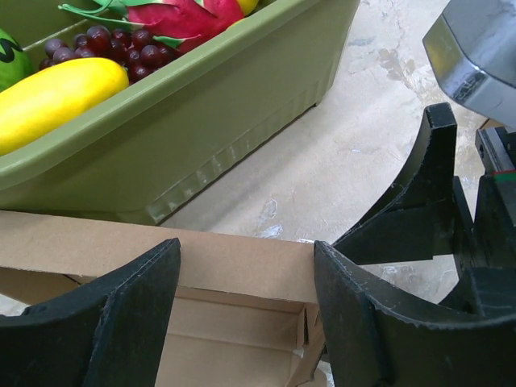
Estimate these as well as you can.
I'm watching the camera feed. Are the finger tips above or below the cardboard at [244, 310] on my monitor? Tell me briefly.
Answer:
In the image, the finger tips are above the cardboard at [244, 310].
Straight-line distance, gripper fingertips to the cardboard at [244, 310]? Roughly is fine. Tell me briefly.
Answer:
The cardboard at [244, 310] lies roughly 136 mm from the fingertips.
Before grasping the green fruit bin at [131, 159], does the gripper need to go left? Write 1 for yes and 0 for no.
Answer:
1
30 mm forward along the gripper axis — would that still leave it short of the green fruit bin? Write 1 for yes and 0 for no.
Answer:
1
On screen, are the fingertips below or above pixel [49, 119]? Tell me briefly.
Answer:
The fingertips appear below pixel [49, 119] in the photo.
